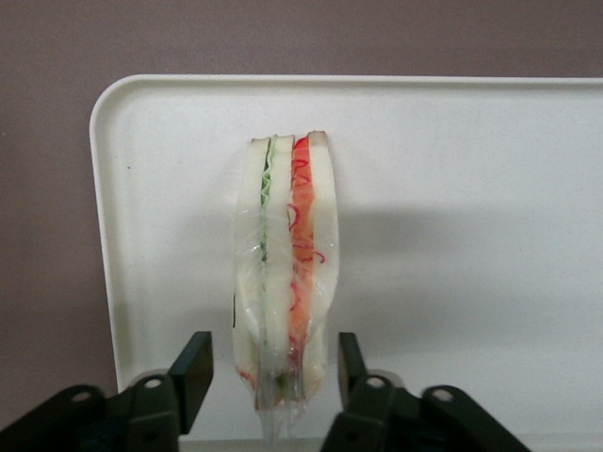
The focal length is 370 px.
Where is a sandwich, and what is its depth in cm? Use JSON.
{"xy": [284, 265], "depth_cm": 15.9}
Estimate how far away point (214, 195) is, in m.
0.230
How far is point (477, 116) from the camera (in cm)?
22.5
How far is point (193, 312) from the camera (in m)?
0.245
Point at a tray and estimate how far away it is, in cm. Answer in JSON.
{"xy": [452, 236], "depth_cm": 23.9}
